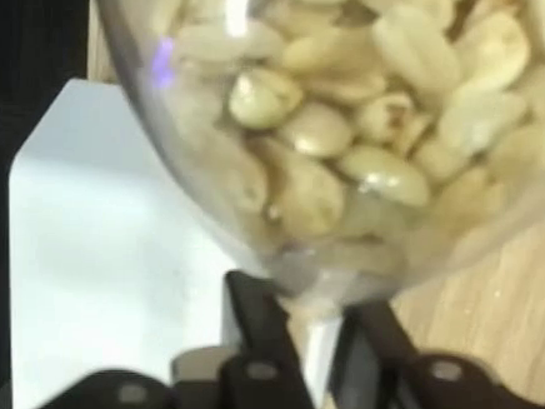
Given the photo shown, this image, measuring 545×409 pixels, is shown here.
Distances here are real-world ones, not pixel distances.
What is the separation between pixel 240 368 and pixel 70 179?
13.4 centimetres

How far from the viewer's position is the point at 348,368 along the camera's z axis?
159mm

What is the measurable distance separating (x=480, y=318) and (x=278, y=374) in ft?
0.632

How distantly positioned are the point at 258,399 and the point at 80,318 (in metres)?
0.151

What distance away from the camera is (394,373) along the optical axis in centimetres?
13.6

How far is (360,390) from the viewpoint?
151 millimetres

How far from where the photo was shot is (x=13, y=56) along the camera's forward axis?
1186 mm

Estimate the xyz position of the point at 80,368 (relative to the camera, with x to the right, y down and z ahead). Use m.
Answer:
(-0.057, 0.049, 0.269)

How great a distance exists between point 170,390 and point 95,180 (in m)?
0.136

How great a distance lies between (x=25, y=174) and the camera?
0.251m

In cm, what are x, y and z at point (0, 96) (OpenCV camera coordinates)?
(-36.9, -14.7, 121.2)

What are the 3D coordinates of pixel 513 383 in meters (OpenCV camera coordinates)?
(0.078, 0.059, 0.315)

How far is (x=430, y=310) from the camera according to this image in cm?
31.2

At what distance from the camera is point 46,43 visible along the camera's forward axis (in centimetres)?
116.7

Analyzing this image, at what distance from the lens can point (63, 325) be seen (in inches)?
10.39

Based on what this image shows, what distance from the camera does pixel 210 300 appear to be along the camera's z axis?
251mm
